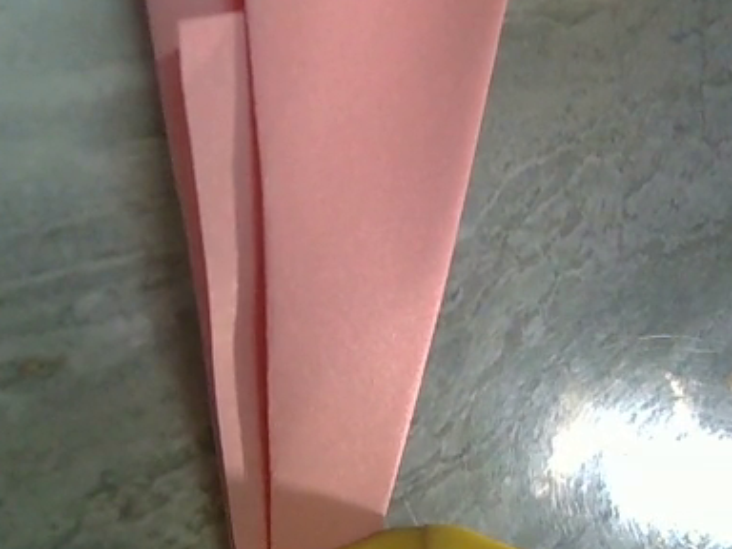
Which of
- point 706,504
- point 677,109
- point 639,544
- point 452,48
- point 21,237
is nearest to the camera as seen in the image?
point 21,237

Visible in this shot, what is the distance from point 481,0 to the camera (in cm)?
7.6

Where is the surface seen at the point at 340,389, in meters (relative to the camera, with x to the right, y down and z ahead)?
(-0.003, 0.012, 0.076)

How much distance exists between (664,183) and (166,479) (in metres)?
0.092

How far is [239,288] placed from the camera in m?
0.067

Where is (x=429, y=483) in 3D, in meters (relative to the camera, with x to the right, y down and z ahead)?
(0.008, 0.027, 0.095)

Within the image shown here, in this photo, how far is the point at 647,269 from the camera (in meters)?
0.124

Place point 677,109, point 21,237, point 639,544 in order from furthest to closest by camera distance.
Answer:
point 639,544 → point 677,109 → point 21,237

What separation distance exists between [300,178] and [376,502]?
39mm

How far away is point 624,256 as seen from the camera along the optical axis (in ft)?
0.384

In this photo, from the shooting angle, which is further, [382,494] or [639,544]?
[639,544]

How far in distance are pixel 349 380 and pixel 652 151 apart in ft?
0.224

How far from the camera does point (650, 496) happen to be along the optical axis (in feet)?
0.486

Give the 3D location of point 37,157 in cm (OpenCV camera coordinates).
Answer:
(-2.3, -0.8, 5.5)

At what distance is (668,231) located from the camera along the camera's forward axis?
12.6cm

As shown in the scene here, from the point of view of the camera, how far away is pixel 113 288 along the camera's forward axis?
0.198 feet

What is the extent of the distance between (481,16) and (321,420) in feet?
0.145

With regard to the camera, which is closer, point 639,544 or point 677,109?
point 677,109

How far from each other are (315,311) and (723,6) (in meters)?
0.095

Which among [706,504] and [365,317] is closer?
[365,317]

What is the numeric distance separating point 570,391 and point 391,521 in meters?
0.039

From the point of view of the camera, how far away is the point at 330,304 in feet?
0.238

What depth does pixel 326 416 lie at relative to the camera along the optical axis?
76 millimetres
